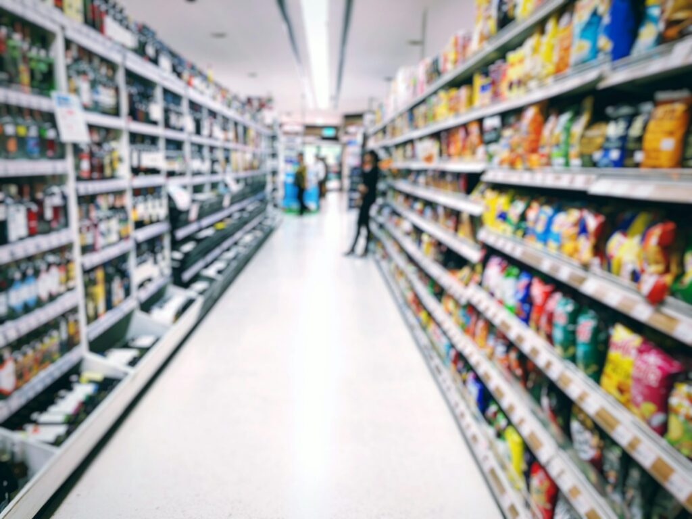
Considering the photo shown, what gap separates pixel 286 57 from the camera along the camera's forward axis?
385 inches

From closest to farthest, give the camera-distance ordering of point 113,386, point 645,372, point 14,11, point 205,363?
1. point 645,372
2. point 14,11
3. point 113,386
4. point 205,363

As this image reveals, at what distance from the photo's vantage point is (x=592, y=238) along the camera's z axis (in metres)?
1.55

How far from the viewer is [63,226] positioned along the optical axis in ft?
7.88

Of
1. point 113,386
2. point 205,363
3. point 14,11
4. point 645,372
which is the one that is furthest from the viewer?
point 205,363

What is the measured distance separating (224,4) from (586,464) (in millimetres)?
6919

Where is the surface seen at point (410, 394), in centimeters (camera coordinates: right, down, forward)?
(43, 90, 301)

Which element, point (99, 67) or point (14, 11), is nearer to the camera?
point (14, 11)

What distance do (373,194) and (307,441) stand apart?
16.9 ft

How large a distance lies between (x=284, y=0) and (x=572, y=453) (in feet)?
21.5

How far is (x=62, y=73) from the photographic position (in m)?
2.32

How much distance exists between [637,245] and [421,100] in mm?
3397

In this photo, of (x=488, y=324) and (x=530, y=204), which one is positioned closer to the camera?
(x=530, y=204)

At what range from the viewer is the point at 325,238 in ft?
30.7

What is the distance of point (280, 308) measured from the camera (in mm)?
4730

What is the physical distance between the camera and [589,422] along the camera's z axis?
5.14 feet

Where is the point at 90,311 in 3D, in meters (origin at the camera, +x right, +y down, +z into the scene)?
(-1.54, 0.32, 2.72)

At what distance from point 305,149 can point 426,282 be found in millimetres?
21167

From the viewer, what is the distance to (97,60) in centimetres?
284

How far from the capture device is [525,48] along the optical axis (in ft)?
6.70

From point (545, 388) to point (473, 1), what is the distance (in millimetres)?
5591

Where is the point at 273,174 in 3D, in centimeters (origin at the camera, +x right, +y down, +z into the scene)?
(-205, -240, 1276)

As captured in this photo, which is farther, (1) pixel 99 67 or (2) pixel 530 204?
(1) pixel 99 67
